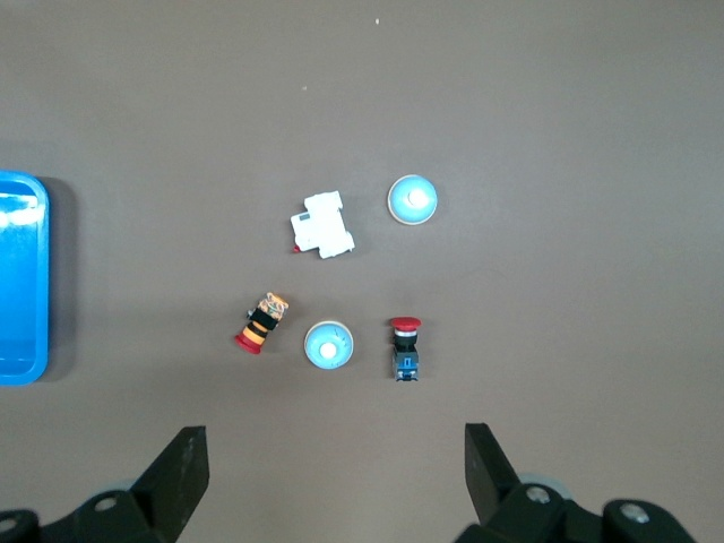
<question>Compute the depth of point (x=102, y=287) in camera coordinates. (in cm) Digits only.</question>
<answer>57</answer>
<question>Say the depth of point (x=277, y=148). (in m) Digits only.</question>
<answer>0.57</answer>
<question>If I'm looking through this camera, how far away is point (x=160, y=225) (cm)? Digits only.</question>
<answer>56</answer>
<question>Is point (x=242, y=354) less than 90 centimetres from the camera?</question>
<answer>Yes.</answer>
